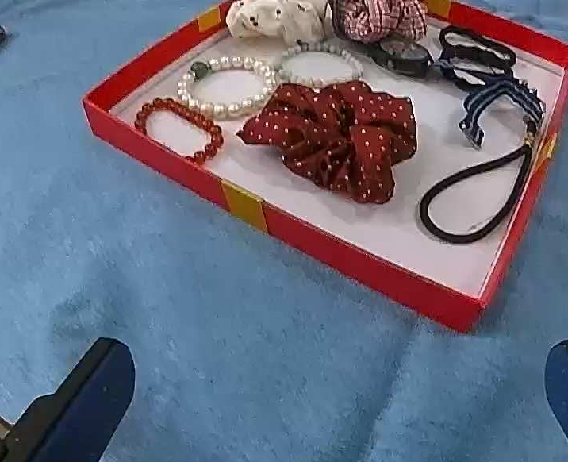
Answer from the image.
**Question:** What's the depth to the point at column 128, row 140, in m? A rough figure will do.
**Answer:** 0.27

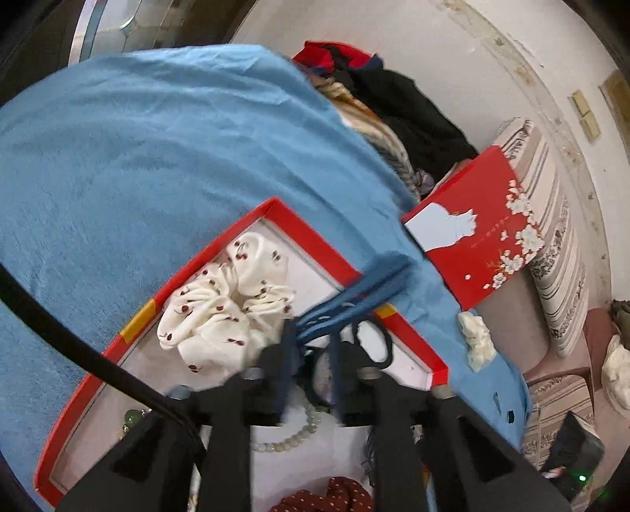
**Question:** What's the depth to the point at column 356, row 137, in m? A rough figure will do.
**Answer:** 0.37

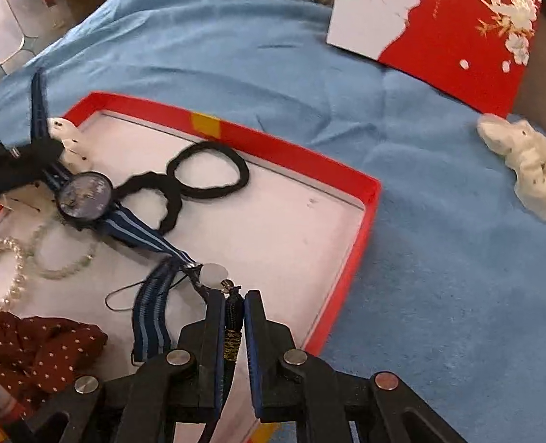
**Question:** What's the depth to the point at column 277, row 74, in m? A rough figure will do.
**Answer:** 0.26

